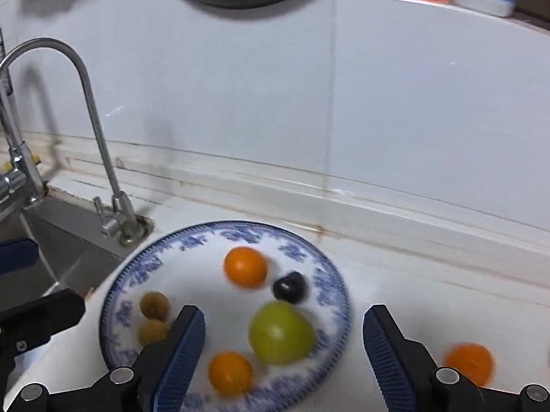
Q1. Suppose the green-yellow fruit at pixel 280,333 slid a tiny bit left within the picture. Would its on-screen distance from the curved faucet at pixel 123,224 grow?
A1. no

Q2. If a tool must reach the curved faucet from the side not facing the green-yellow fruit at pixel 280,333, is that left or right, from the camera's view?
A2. left

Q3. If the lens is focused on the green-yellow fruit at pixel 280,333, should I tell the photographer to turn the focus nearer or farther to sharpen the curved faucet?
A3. farther

